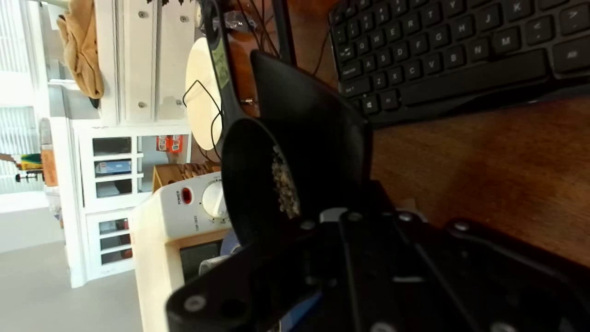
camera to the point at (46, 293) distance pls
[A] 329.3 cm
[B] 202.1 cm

[B] 202.1 cm

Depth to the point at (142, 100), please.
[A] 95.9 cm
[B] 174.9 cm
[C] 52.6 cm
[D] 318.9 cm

[B] 174.9 cm

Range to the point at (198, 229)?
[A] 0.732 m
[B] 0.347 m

[B] 0.347 m

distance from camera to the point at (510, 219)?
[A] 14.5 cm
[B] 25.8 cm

[B] 25.8 cm

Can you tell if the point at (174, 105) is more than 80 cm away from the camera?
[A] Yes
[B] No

[A] Yes

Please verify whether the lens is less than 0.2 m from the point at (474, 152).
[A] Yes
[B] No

[B] No

